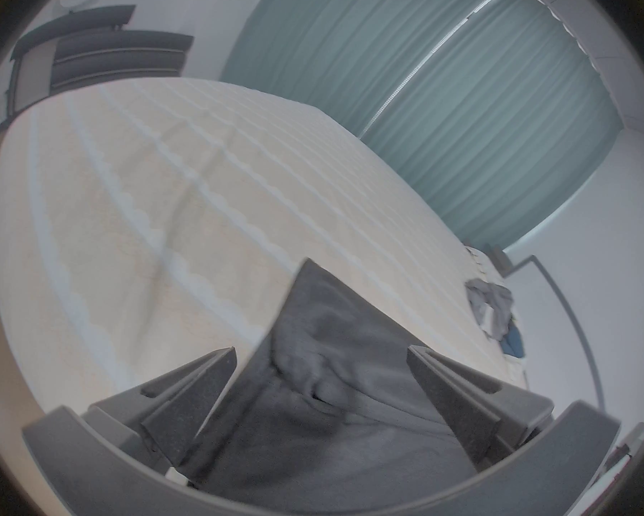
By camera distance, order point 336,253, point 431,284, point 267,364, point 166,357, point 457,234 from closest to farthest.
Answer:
1. point 166,357
2. point 267,364
3. point 336,253
4. point 431,284
5. point 457,234

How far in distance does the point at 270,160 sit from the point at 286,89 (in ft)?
5.742

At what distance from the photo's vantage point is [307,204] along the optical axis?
0.260 m

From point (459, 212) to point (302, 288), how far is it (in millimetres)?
1839

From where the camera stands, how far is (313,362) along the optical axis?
123mm

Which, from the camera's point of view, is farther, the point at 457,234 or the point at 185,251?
the point at 457,234

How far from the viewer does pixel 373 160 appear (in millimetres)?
815

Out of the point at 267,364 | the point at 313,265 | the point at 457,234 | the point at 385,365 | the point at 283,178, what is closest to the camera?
the point at 267,364

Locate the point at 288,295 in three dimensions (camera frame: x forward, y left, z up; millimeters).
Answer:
(160, 29, -32)

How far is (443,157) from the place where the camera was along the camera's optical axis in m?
1.240

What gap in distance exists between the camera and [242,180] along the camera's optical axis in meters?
0.209

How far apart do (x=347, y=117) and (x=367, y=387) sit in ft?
5.739

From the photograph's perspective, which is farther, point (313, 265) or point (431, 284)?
point (431, 284)

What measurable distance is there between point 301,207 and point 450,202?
1698 millimetres

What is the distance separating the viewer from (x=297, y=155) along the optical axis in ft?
1.116

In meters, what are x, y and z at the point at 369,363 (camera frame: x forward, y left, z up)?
(0.146, -0.041, -0.092)

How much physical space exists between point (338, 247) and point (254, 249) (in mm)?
113

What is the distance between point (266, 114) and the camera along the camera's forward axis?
1.350 ft

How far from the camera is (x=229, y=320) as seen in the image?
11.9 centimetres

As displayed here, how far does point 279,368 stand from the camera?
0.110 m

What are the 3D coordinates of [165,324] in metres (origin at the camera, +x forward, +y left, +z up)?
(0.092, 0.099, -0.041)

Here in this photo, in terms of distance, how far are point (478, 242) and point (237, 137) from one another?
2.106 meters

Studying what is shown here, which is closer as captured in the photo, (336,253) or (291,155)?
(336,253)
